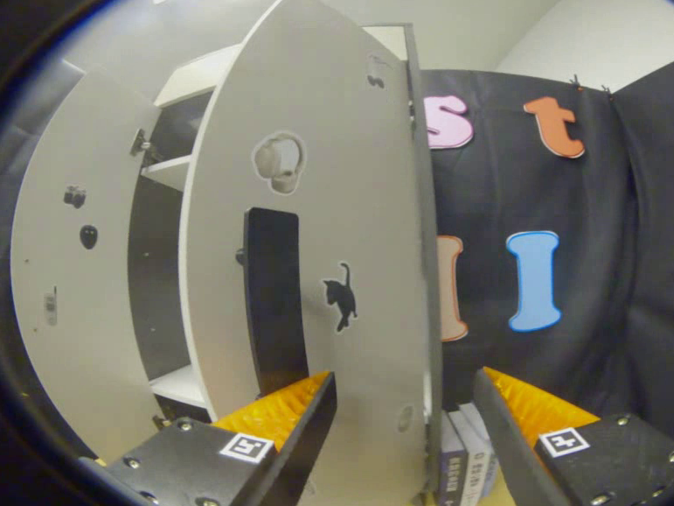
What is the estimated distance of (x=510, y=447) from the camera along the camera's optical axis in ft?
0.210

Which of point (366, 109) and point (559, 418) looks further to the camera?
point (366, 109)

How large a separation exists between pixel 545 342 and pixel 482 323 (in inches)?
8.82

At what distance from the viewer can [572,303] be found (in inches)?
22.79

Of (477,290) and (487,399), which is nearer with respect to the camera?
(487,399)

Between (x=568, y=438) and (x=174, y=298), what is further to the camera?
(x=174, y=298)

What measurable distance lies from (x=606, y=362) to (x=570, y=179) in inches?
28.45

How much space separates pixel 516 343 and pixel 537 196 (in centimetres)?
48.6

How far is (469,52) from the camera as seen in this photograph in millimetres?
1474

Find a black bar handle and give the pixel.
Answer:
(274, 305)

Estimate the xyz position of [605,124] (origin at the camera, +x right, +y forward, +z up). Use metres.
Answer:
(0.900, 0.540, 0.547)

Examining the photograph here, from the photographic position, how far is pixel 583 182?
1.912ft

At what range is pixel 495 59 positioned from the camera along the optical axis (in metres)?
1.468

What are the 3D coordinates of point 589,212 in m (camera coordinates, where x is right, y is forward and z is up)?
(0.736, 0.573, 0.149)

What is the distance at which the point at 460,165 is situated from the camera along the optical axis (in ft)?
2.287

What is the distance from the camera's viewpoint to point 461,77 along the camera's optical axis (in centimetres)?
71.9

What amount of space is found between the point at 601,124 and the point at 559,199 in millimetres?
438

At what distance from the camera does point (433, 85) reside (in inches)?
29.09

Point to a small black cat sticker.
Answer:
(342, 294)
